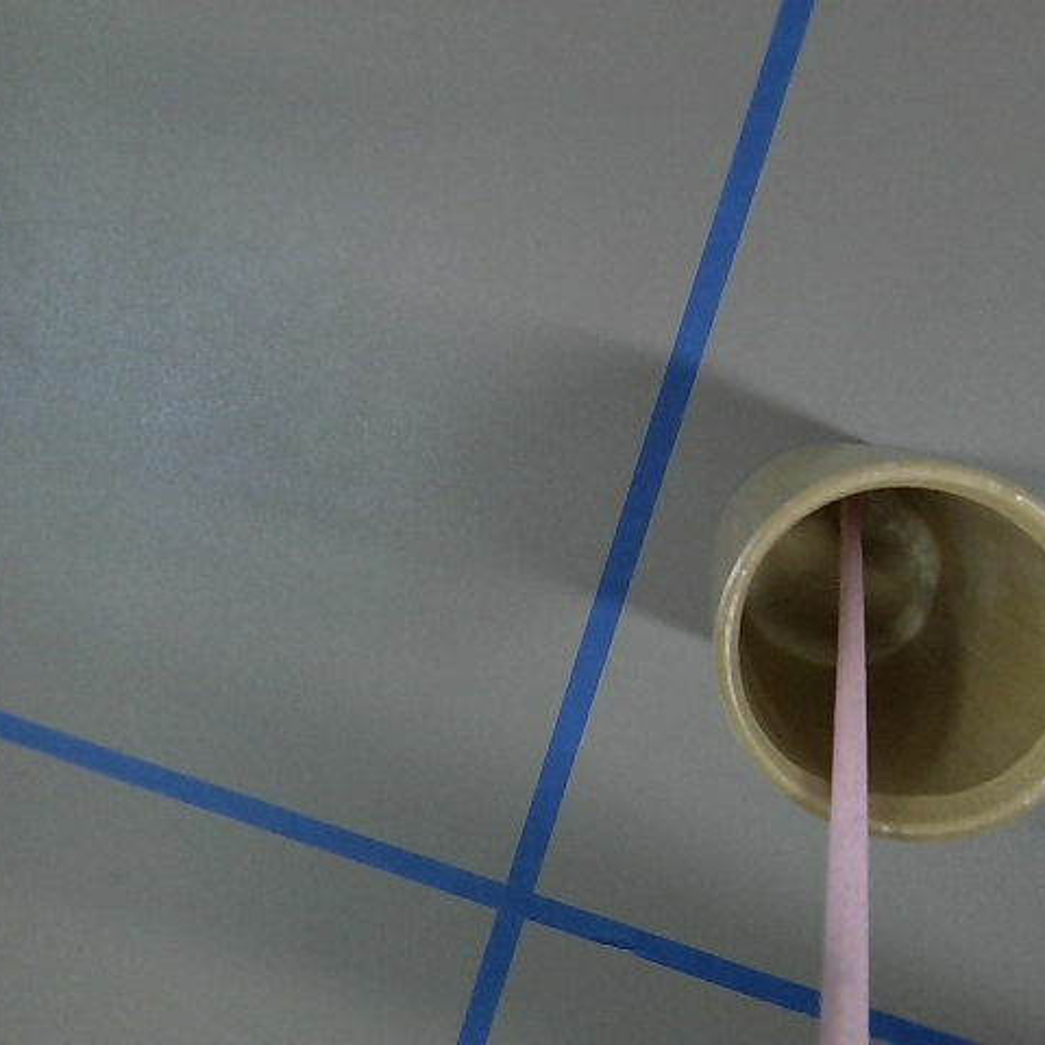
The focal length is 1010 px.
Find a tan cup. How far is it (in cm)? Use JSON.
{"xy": [991, 621], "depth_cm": 27.0}
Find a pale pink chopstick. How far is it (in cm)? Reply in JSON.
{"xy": [845, 891], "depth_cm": 19.0}
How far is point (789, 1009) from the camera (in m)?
0.351
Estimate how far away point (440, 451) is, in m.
0.342
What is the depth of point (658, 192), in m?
0.328
